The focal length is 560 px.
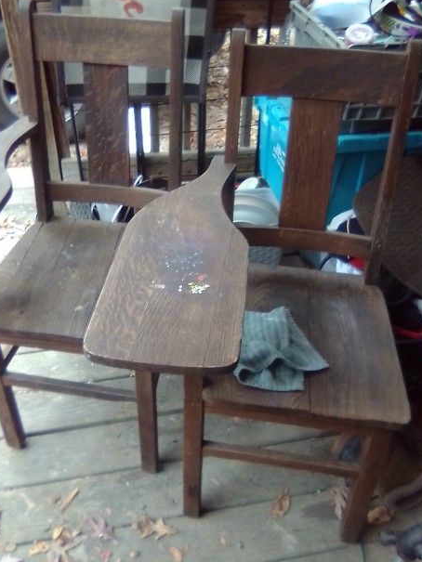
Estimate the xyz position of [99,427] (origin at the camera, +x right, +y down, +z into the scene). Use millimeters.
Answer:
(-325, 429, 1650)

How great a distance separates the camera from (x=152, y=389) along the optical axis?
1.35 m

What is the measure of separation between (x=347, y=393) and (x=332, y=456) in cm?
49

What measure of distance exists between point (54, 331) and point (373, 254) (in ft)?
2.50

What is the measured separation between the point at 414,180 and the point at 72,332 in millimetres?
1085

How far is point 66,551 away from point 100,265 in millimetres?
708

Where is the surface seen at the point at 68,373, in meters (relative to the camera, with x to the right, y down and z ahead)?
(-0.45, 0.30, 1.79)

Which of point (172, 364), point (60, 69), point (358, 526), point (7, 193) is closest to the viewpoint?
point (172, 364)

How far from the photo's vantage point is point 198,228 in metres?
1.07

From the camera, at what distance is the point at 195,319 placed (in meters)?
0.90

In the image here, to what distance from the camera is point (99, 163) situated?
1.46 metres

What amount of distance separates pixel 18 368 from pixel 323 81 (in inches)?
49.6

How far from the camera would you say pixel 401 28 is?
4.96 feet

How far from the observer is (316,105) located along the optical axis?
1250mm

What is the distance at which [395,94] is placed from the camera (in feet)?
3.88

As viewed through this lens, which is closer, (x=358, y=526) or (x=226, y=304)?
(x=226, y=304)

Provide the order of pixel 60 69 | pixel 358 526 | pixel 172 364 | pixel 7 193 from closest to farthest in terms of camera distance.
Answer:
pixel 172 364 → pixel 7 193 → pixel 358 526 → pixel 60 69

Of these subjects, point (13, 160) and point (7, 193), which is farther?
point (13, 160)

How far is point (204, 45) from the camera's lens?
1.76 metres

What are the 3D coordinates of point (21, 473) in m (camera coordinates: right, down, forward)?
(-0.52, 0.52, 1.53)

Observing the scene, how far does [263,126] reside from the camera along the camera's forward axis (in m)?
2.06

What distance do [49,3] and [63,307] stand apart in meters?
1.01
